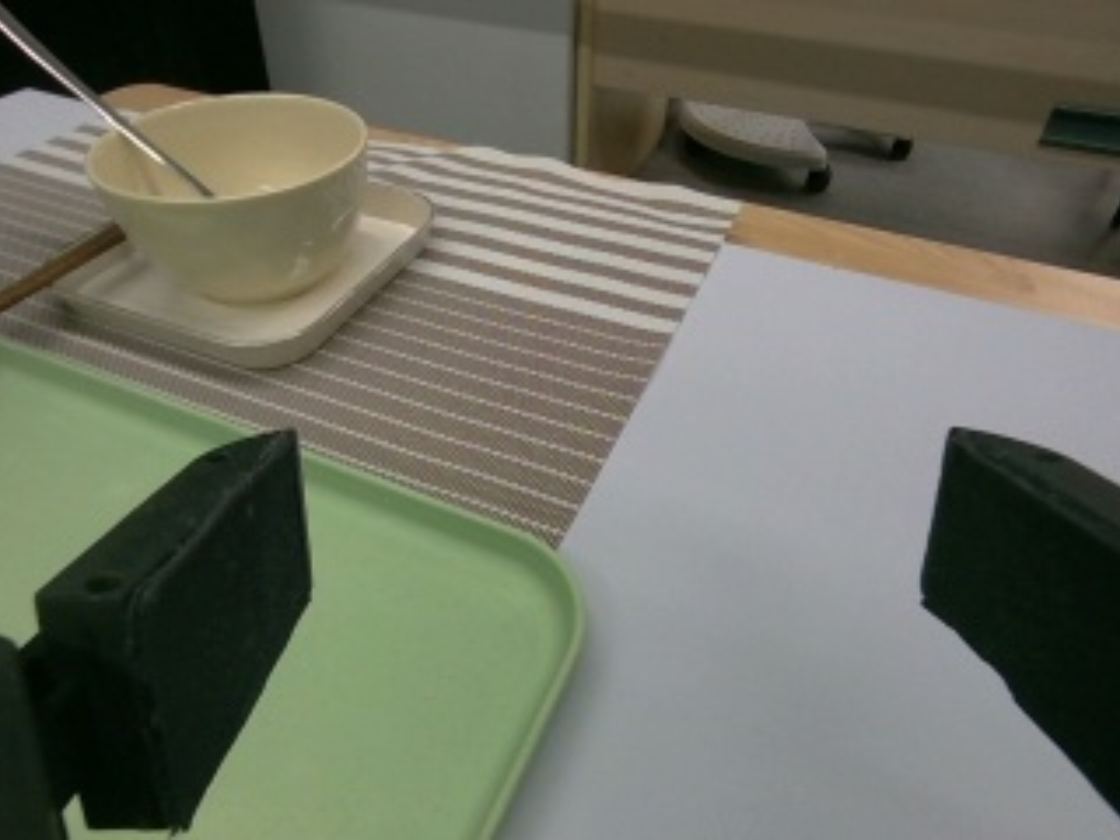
(1) For my lab report, what is the width of the cream bowl? Answer in a sentence.
Solution: From the image, the width of the cream bowl is estimated at 10.2 cm.
(2) Work out how far the spoon is from the camera's viewpoint. Answer in a sentence.
Solution: By my estimate, the spoon is 33.9 cm from the camera.
